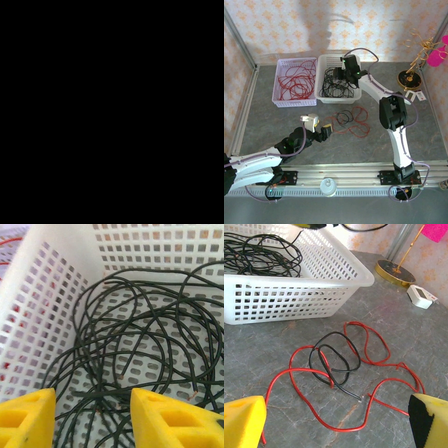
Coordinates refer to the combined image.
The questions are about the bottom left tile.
Would the hand remain short of the basket at column 28, row 303 following a 200 mm forward move along its axis?
[A] Yes [B] No
Answer: [B]
is it lined up with the basket at column 28, row 303 within 30 mm or not
[A] Yes [B] No
Answer: [B]
